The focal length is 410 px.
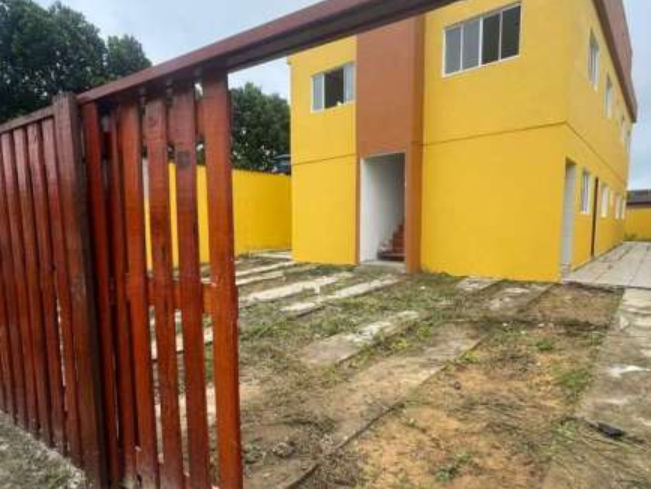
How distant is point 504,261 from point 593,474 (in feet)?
22.2

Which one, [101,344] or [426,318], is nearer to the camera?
[101,344]

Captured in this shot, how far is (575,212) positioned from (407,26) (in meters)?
5.36

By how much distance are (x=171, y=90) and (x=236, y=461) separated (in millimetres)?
1488

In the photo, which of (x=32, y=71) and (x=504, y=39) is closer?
(x=504, y=39)

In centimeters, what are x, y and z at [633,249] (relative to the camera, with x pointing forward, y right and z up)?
(1600, 1155, -23)

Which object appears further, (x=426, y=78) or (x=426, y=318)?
(x=426, y=78)

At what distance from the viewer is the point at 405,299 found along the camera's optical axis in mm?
6941

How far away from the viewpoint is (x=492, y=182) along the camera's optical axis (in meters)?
8.67

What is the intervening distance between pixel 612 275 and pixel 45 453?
10.4 m

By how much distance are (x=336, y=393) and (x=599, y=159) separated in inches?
441

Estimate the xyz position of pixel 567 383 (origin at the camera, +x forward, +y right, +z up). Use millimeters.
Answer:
(3511, 2031, -1174)

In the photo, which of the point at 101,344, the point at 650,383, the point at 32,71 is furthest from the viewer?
the point at 32,71

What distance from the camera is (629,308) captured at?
6.17 m

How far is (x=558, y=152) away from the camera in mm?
7852

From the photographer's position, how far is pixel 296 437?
2.63m

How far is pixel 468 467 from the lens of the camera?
2.33 metres

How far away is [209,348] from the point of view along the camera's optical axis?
422cm

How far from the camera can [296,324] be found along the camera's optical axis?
5.37 metres

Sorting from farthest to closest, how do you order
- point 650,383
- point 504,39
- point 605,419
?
point 504,39 → point 650,383 → point 605,419

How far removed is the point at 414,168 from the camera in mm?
9474

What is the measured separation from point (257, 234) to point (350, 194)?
607cm

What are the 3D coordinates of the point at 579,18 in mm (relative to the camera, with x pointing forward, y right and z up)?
(8092, 4730, 4200)
